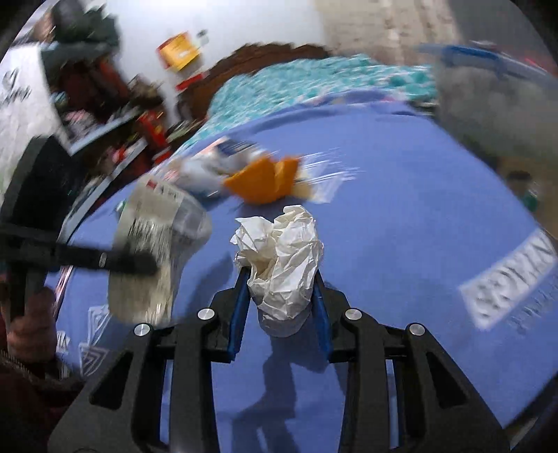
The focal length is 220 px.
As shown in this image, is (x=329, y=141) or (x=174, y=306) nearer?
(x=174, y=306)

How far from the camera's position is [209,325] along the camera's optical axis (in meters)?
0.064

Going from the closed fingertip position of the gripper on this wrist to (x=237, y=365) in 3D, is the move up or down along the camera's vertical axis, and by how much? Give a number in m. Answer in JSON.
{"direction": "down", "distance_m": 0.060}

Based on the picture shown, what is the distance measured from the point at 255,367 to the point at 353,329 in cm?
9.0

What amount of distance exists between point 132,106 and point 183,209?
90.81 inches

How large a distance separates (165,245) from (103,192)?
152.7cm

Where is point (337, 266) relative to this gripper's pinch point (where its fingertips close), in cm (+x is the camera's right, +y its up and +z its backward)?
(4.4, 0.4, -3.1)

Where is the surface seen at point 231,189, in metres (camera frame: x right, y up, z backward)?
(-0.051, 0.037, -0.227)

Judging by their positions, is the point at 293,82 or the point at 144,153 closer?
the point at 293,82

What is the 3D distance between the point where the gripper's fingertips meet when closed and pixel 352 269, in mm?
59

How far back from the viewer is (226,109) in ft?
4.504

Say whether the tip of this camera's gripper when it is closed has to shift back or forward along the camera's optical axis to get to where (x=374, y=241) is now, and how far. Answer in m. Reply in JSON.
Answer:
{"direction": "forward", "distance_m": 0.036}

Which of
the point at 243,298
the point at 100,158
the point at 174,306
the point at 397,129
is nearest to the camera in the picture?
the point at 243,298

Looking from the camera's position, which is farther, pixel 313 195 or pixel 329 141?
pixel 329 141

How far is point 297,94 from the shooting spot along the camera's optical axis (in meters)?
1.005

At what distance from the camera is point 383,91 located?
1.485ft

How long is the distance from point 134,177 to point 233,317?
6.753 ft

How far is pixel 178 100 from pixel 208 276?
8.059 feet

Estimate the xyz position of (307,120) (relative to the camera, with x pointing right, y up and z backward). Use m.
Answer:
(0.073, 0.259, -0.492)

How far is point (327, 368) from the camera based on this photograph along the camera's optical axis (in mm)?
104

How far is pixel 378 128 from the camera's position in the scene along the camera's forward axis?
0.335 meters

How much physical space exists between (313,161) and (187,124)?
7.047 feet

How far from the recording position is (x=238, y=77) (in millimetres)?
1802

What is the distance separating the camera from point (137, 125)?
1.663 metres

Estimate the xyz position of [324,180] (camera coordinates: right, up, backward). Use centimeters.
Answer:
(5.7, 5.3, -25.5)

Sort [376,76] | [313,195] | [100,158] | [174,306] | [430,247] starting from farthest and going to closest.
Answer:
[100,158]
[376,76]
[313,195]
[174,306]
[430,247]

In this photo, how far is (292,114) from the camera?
52.6 centimetres
